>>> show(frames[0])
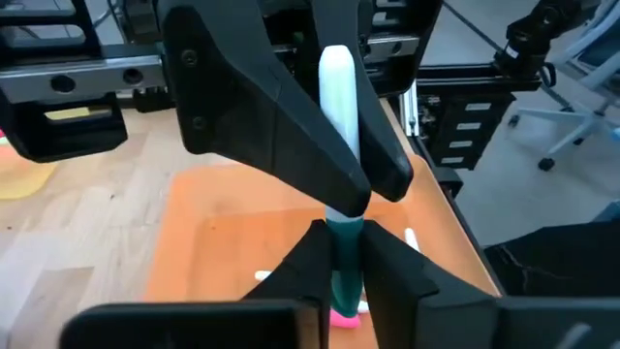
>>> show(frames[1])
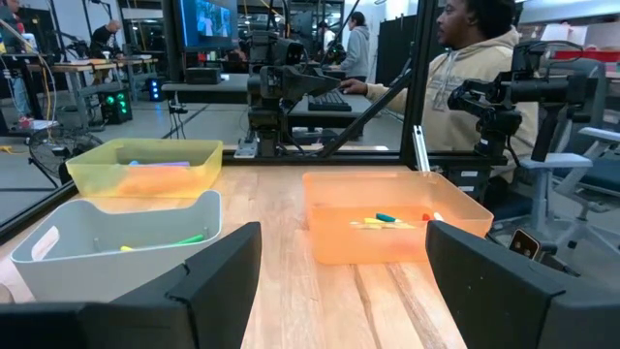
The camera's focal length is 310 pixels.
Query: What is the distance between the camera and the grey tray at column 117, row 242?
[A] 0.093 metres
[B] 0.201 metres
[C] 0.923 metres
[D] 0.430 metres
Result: [D] 0.430 metres
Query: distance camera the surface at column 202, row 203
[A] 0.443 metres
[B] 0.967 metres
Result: [A] 0.443 metres
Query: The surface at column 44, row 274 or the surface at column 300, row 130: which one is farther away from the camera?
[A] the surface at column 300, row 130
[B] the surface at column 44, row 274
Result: [A] the surface at column 300, row 130
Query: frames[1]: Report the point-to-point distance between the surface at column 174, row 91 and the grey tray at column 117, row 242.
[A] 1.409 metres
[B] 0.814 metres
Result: [B] 0.814 metres
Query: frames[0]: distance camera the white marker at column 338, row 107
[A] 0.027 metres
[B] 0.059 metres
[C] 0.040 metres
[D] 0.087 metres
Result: [D] 0.087 metres
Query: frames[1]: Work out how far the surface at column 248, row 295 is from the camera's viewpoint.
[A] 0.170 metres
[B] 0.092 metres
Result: [B] 0.092 metres
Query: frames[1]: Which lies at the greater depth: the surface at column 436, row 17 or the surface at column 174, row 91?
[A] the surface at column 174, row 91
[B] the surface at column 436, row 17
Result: [A] the surface at column 174, row 91
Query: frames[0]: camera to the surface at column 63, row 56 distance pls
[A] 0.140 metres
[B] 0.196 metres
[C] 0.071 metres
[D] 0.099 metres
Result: [D] 0.099 metres
